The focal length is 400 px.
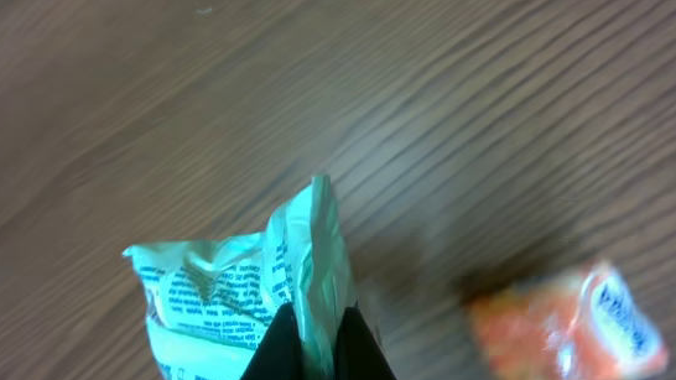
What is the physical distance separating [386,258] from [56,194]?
25.4 cm

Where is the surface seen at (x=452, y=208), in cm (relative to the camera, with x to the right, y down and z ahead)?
(6.8, 1.1, 24.2)

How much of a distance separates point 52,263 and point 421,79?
0.297 metres

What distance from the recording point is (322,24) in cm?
26.7

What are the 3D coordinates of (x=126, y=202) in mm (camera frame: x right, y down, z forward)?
(-153, 9, 286)

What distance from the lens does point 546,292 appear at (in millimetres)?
207

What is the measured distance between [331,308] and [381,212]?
0.555 feet

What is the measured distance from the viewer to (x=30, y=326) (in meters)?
0.294

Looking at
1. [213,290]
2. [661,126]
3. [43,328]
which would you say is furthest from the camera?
[43,328]

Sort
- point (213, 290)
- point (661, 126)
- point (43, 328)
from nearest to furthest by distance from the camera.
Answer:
point (213, 290), point (661, 126), point (43, 328)

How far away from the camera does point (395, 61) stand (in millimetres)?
255

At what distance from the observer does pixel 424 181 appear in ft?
0.808

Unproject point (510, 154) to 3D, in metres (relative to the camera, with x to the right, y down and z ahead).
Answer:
(0.101, -0.021, 0.237)

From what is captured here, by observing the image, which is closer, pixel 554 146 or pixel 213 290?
pixel 213 290

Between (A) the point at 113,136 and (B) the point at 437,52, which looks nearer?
(B) the point at 437,52

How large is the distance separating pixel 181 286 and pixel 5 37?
34.0 centimetres

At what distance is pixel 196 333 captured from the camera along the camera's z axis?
123 millimetres

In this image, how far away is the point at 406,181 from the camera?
0.248m

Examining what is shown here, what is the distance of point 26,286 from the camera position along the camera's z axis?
11.74 inches

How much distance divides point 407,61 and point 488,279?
0.462ft

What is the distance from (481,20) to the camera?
246mm

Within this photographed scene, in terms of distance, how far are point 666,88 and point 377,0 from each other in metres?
0.174
